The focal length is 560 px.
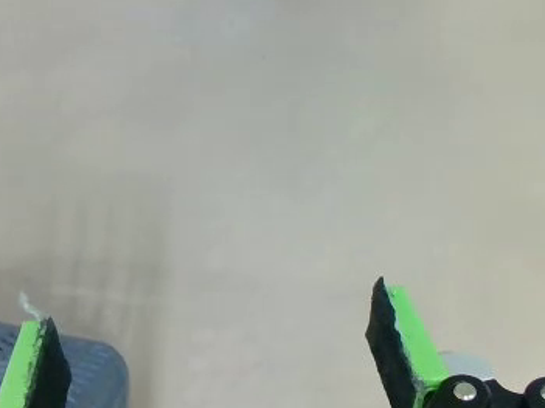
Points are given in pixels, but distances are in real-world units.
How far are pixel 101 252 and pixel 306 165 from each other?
0.397ft

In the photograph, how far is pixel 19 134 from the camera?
0.294 meters

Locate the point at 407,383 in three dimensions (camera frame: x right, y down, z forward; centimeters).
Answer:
(2.8, 3.7, 11.1)

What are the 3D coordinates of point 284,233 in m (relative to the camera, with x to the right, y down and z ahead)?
(0.007, 0.016, 0.301)

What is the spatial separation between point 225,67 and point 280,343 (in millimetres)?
153

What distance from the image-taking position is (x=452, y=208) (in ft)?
0.995

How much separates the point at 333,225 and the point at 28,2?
216mm

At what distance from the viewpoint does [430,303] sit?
0.999ft

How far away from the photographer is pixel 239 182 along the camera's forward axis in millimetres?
299

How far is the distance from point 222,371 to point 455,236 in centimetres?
14.9

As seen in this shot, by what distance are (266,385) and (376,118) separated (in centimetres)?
15.8

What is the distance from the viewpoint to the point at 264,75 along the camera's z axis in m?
0.298

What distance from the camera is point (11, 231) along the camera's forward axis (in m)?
0.296

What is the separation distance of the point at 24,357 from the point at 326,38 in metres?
0.237

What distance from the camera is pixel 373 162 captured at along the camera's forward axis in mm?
301

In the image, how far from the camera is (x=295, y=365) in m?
0.303

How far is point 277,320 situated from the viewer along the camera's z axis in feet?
0.991

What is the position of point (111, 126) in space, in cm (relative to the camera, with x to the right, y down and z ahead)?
(-8.7, -4.2, 29.6)
